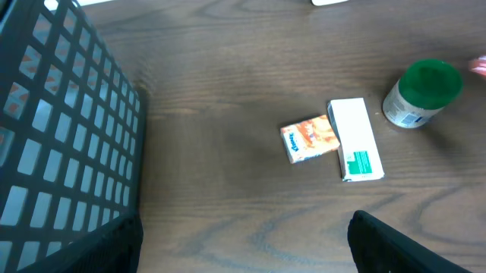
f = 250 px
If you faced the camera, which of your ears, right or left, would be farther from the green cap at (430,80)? right
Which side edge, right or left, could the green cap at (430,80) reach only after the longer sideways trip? left
